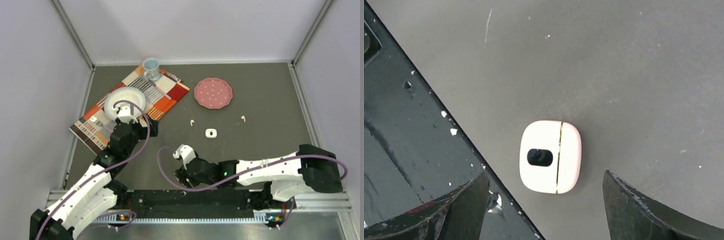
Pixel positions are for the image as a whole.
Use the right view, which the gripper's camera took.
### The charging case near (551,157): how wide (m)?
About 0.04 m, judging by the image.

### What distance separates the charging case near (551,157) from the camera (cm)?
18 cm.

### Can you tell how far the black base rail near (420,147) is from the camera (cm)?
I'd say 22 cm.

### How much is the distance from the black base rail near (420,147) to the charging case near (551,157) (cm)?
About 11 cm apart.

